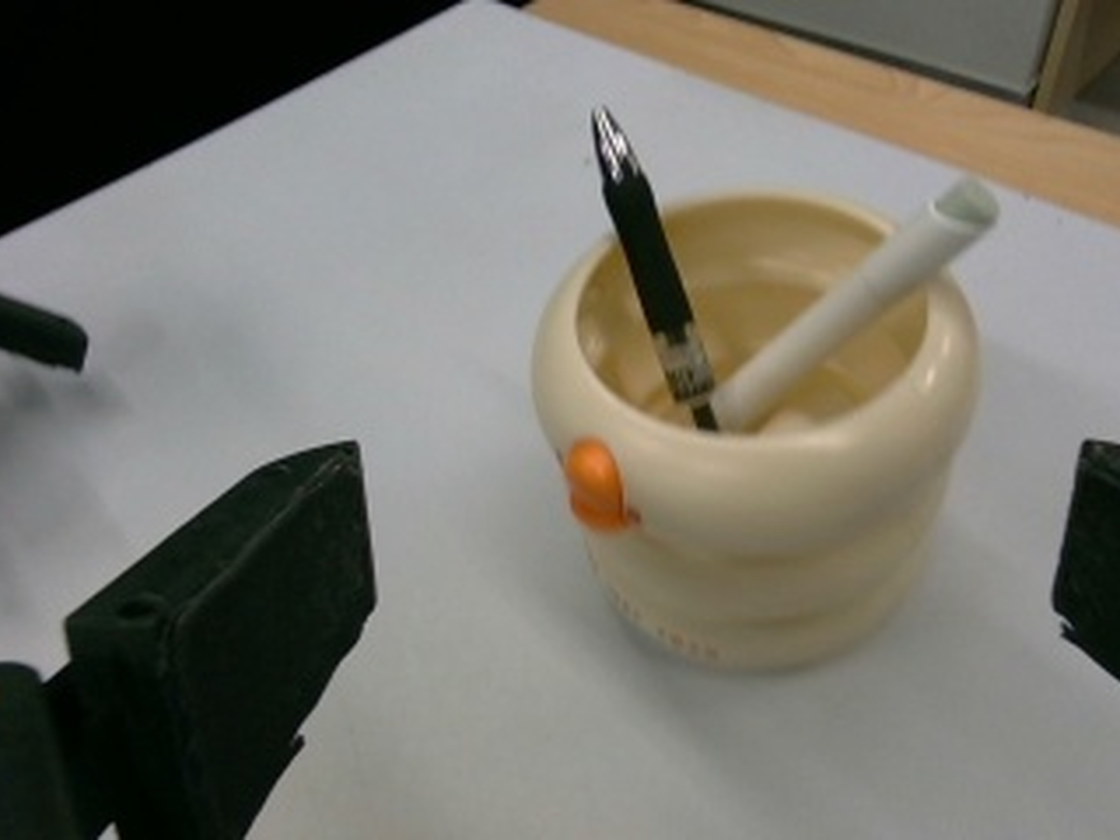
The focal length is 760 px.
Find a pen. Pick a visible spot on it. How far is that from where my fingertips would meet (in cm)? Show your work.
Where the fingertips would meet: at (702, 477), depth: about 11.2 cm
Pen: at (929, 239), depth: about 15.2 cm
Ahead = object depth - fingertip depth = 15.2 - 11.2 = 4.0 cm
Right of the fingertips: about 4.9 cm
Down from the fingertips: about -4.5 cm
Total distance = sqrt(ahead^2 + right^2 + down^2) = sqrt(4.0^2 + 4.9^2 + (-4.5)^2) = 7.8 cm
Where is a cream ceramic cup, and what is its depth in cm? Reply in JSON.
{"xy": [754, 530], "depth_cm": 14.9}
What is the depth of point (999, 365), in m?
0.28
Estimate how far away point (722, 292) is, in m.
0.22
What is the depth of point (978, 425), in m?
0.26
